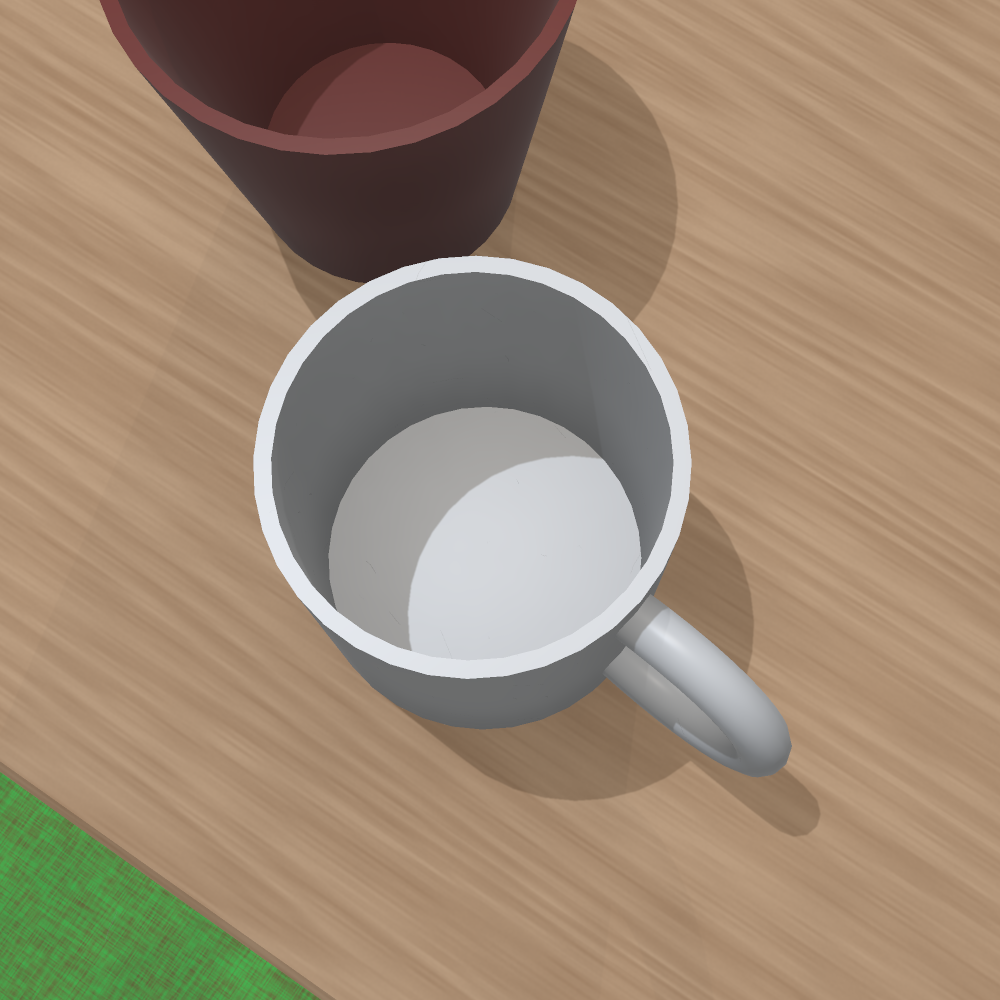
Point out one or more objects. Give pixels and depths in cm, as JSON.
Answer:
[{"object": "mug", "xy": [496, 505], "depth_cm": 33.9}]

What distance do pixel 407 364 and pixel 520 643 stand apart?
0.217ft

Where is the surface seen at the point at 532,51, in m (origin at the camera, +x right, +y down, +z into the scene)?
(0.006, -0.077, 0.268)

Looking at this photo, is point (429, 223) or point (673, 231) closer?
point (429, 223)

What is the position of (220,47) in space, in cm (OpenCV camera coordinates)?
(-5.9, -9.6, 33.0)

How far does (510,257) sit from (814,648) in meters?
0.111

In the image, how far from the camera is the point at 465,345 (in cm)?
30.5

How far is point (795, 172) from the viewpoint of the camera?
361 millimetres

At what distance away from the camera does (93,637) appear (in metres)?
0.337

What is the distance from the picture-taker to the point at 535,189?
361 mm

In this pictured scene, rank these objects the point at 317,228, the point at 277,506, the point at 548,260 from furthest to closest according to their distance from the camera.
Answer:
the point at 548,260, the point at 317,228, the point at 277,506

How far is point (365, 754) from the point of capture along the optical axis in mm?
330

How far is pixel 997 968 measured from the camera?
31.7cm

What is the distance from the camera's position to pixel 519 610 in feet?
1.092

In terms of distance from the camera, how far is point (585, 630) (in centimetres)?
25.4

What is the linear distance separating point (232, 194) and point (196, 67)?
0.157 feet

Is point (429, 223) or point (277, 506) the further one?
point (429, 223)

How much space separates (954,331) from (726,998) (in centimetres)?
15.4
